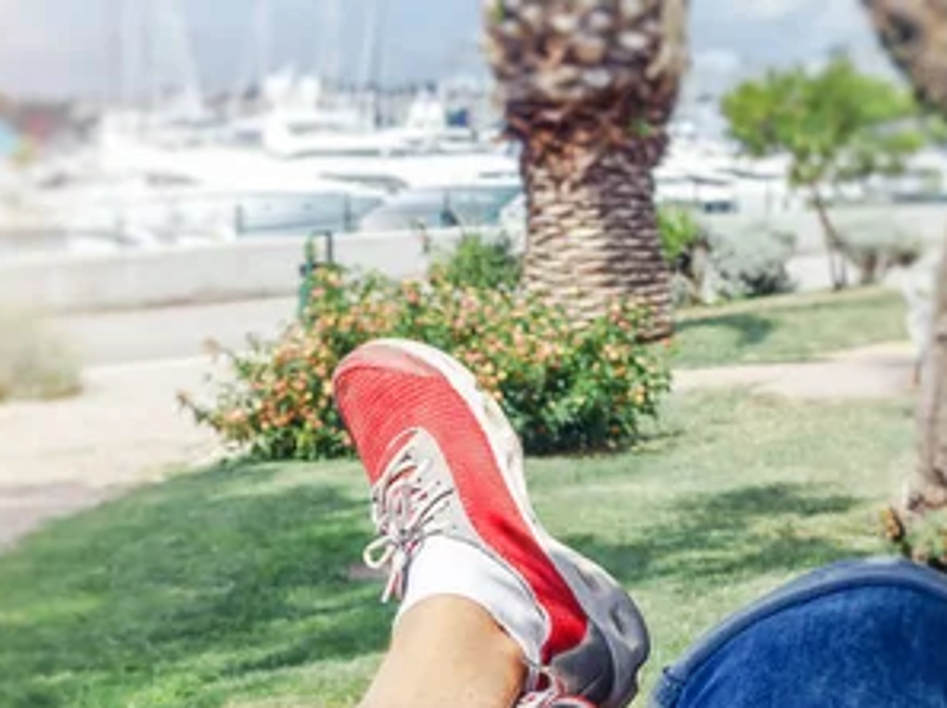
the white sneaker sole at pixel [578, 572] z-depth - 6 feet.
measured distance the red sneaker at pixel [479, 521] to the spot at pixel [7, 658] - 1 foot.
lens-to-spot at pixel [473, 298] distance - 6 feet.
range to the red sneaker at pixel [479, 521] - 6 feet.
